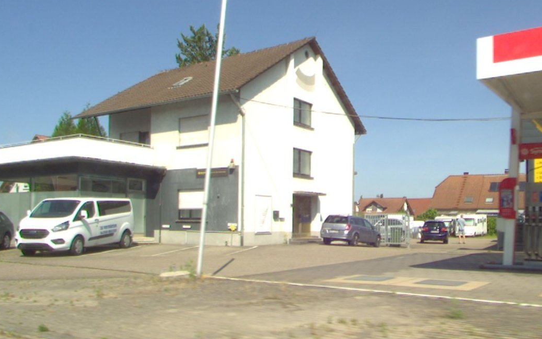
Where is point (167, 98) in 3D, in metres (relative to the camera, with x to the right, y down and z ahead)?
(-4.83, -3.19, 25.23)

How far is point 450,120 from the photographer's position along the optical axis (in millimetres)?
19572

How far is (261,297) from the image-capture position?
24.4 feet

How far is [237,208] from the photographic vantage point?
22578mm

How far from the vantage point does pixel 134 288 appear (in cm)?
886

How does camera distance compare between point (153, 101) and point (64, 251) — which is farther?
point (153, 101)

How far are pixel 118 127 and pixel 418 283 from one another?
24030mm

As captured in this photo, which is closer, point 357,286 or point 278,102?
point 357,286

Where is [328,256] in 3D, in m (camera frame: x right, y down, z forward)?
(2.00, 2.87, 17.36)

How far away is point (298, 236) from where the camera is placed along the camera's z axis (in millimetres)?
25826

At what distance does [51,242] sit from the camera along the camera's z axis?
17.6 metres

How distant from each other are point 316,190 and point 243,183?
5713 mm

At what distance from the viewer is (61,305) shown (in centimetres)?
741

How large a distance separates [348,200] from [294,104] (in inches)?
287

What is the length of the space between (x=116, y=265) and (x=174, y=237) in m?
10.7

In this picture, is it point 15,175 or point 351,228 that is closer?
point 351,228

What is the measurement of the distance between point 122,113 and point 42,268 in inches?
704

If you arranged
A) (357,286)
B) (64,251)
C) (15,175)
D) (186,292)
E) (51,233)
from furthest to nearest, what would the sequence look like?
(15,175), (64,251), (51,233), (357,286), (186,292)

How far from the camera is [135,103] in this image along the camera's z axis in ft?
88.1

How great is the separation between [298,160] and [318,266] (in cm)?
1286

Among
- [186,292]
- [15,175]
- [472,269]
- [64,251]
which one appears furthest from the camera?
[15,175]

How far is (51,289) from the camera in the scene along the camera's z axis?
30.7 ft

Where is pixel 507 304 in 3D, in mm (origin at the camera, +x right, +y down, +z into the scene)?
(3185, 1740, 6484)
